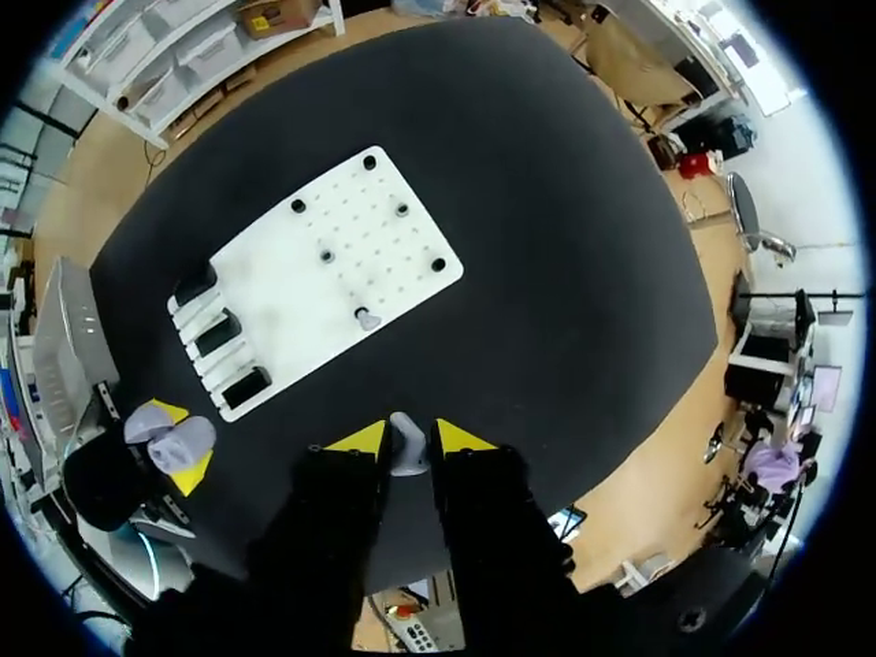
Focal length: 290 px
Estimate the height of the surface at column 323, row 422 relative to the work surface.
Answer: roughly 0.0 cm
